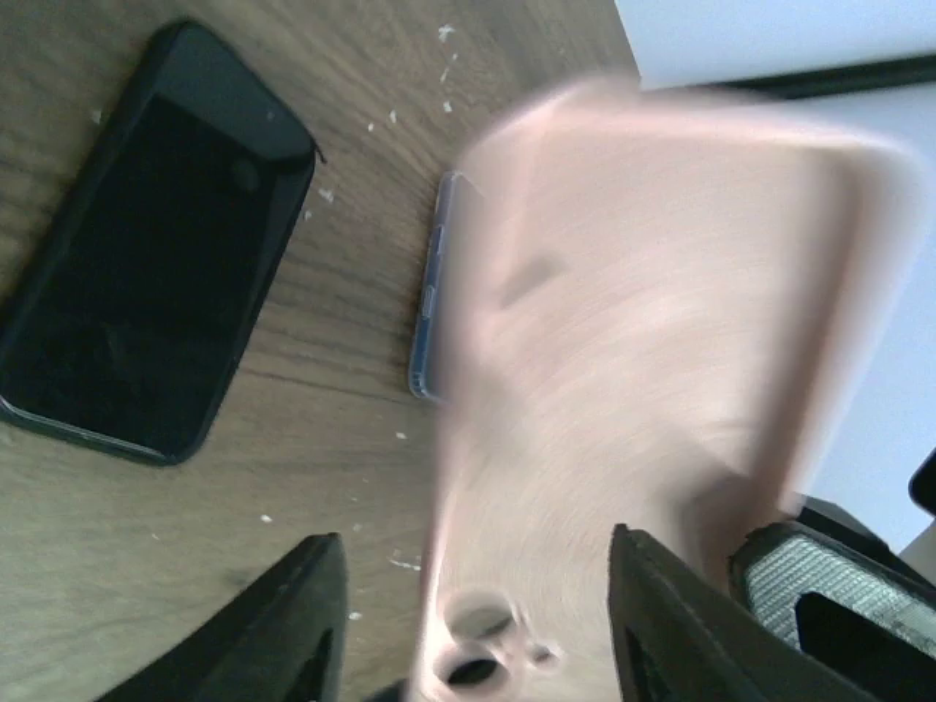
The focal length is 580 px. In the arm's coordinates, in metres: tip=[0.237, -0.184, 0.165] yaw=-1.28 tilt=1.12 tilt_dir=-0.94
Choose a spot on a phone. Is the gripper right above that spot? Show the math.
Phone: at (132, 313)
Going straight down, the gripper lands at: (3, 447)
Error right in the image ≈ 0.035 m
Error up in the image ≈ 0.037 m
Image right, in the arm's axes = (cos(yaw), sin(yaw)) = (cos(-1.28), sin(-1.28)) = (0.287, -0.958)
Image up, in the arm's axes = (-sin(yaw), cos(yaw)) = (0.958, 0.287)
Move = error right × image right + error up × image up = 0.035 × (0.287, -0.958) + 0.037 × (0.958, 0.287) = (0.045, -0.023) m
New position = tip + move = (0.237, -0.184) + (0.045, -0.023) = (0.282, -0.207) m
Distance to move = √(0.045² + (-0.023)²) = 0.051 m
Lined up (within 0.02 m)? 0.051 ≥ 0.02, so no
